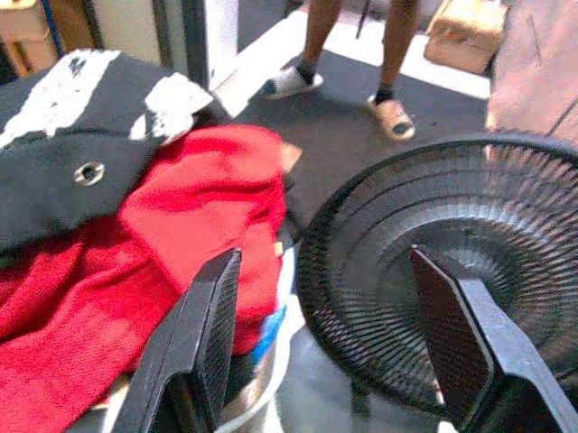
**Camera distance of the red garment at (181, 244), in meters? Reply in plain English.**
0.180 m, roughly.

**The surface at (340, 396) vs the surface at (47, 191): how much deeper into the scene is the first, in meters? Reply in plain English.**
Just about 0.507 m.

**What's the 3D distance the surface at (539, 183) to the red garment at (181, 244), in meters? Reply in plain English.**
approx 0.269 m

**Checking: how far is the surface at (441, 27) from my camera right now, in meters? Reply in plain English.**
1.383 m, roughly.

**between the surface at (539, 183) and the surface at (529, 307) which is further from camera
Reply in plain English.**
The surface at (529, 307) is further away.

**Let me know the depth of the surface at (289, 415). In meters, please. Reply in plain English.**
Maybe 0.647 m.

